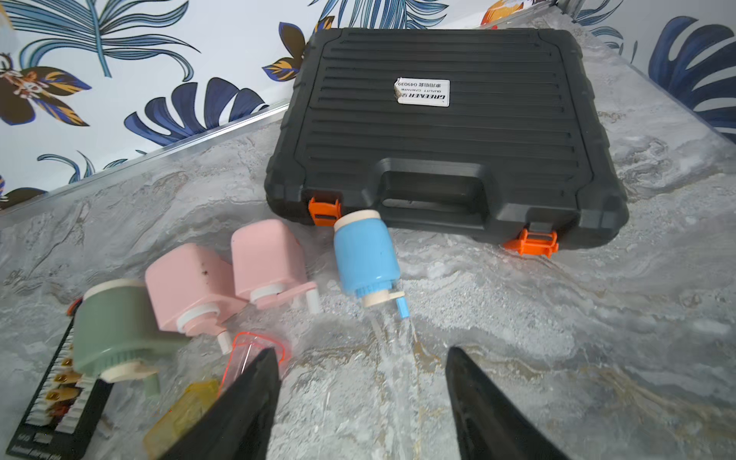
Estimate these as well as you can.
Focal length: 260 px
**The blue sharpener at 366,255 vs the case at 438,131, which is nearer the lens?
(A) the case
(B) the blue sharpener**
B

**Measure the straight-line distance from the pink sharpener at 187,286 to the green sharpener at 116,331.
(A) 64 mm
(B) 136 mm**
A

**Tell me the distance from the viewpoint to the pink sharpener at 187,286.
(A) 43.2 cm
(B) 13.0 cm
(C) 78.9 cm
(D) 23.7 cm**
D

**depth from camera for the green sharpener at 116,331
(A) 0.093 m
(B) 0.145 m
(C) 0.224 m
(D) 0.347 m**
C

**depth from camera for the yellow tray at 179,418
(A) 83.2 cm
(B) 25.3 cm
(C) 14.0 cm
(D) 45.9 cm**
B

